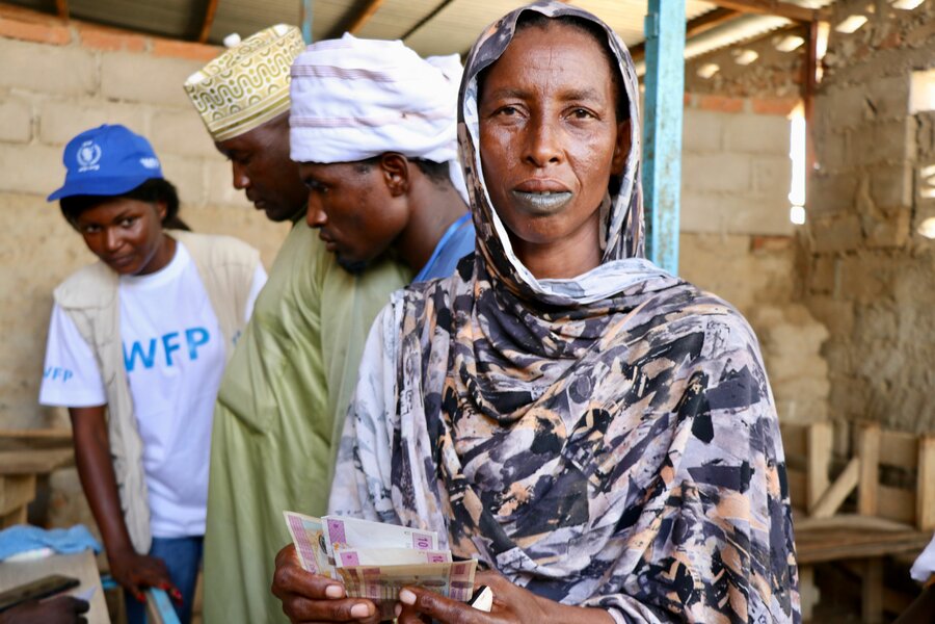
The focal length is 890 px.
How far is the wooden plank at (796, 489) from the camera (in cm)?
494.9
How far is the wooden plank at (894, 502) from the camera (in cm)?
463.3
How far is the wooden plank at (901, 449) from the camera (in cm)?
460.9
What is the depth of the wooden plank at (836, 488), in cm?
475.8
